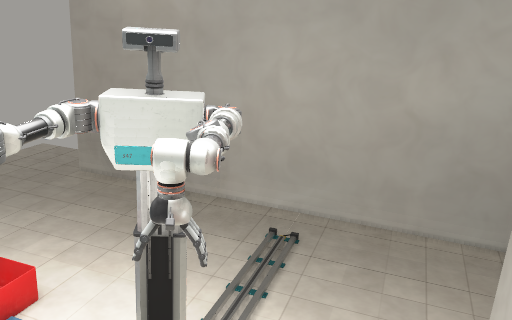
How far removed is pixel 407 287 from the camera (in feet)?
10.915

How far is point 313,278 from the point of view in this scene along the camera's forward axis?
3371 mm

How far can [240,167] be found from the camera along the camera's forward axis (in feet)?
15.136

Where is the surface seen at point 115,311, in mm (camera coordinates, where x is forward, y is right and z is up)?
(2867, -894, -964)

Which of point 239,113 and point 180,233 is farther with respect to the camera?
point 180,233

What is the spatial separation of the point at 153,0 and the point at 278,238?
8.596ft

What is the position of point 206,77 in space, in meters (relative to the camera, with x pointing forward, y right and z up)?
(4.479, -0.492, 0.820)

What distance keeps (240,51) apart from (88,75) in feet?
5.974

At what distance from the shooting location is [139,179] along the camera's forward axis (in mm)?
1829

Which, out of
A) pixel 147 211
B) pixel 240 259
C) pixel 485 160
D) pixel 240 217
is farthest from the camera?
pixel 240 217

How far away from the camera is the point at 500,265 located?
146.62 inches

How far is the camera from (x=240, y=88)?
4.388 metres

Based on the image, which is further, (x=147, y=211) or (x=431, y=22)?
(x=431, y=22)

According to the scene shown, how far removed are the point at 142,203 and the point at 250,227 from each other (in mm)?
2361

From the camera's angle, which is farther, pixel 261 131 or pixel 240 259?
pixel 261 131

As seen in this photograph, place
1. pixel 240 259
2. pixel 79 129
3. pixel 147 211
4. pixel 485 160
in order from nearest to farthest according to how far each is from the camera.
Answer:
1. pixel 79 129
2. pixel 147 211
3. pixel 240 259
4. pixel 485 160

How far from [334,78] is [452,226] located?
170.1 centimetres

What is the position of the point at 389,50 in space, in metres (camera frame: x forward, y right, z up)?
(3.839, 1.138, 0.933)

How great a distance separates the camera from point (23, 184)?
15.821 ft

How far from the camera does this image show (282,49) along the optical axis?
4148 millimetres

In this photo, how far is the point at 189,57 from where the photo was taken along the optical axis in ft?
14.714

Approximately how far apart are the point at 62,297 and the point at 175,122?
201.7 centimetres

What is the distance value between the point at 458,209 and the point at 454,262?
50.9 centimetres
